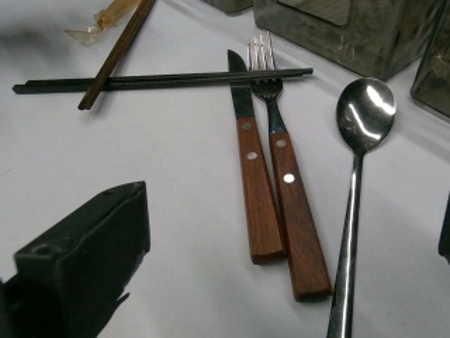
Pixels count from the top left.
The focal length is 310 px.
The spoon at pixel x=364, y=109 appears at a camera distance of 0.19 m.
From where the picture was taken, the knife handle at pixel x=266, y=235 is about 0.14 m away.
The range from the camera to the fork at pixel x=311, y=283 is 0.13 m.
